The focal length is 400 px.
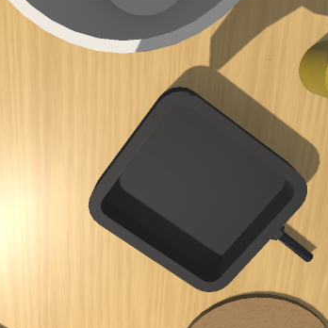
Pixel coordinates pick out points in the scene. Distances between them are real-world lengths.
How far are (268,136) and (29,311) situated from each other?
0.603ft

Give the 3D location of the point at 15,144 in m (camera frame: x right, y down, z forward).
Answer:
(-0.083, -0.011, 0.221)

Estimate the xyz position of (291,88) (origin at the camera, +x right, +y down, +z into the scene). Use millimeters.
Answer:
(67, -40, 213)

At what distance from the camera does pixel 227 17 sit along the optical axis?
0.20m

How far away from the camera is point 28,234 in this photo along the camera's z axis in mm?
239

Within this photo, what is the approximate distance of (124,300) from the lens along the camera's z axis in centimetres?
25.2

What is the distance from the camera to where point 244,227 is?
0.767 ft

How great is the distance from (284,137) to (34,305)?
18.5 centimetres

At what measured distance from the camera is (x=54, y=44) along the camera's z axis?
0.674 feet

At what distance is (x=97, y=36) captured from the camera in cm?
9.9

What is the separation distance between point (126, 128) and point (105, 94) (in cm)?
2.1

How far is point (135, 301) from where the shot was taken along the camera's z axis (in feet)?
0.83

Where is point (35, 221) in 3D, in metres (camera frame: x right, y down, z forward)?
(-0.077, 0.034, 0.236)

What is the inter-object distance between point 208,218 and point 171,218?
0.02 meters

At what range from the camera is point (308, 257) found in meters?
0.23

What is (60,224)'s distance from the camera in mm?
236
